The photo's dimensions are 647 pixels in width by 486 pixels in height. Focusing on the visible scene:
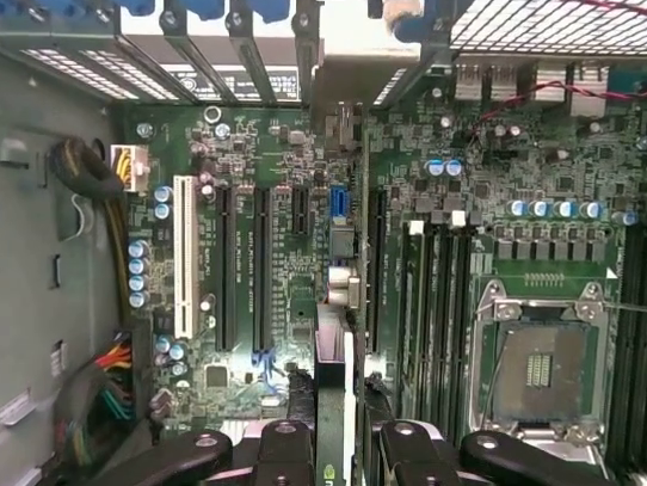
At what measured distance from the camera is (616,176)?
0.849 ft

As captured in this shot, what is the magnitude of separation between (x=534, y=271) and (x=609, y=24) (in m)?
0.132

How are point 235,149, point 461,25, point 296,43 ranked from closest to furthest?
point 296,43 → point 461,25 → point 235,149

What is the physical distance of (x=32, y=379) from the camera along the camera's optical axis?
0.183 meters

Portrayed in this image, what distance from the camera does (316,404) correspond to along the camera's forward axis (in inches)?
4.98

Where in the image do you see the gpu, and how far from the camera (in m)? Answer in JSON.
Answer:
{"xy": [333, 431], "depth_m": 0.125}

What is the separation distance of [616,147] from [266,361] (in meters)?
0.225

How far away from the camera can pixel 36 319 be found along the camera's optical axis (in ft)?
0.608

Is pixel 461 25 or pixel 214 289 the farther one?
pixel 214 289

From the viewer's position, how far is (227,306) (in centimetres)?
25.6

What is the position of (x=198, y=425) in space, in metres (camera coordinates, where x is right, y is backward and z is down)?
(-0.071, -0.266, 0.104)

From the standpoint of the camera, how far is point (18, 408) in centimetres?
17.3

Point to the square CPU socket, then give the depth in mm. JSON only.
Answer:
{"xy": [540, 365], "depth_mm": 267}

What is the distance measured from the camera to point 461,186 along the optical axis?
0.844 ft

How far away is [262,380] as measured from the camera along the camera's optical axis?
26.4 cm

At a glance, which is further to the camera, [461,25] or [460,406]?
[460,406]

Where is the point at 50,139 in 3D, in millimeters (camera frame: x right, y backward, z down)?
(-113, -192, -43)

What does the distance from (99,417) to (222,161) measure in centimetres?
14.0

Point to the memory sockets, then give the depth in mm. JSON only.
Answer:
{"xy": [436, 300], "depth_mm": 262}

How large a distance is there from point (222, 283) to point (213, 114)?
0.300 feet
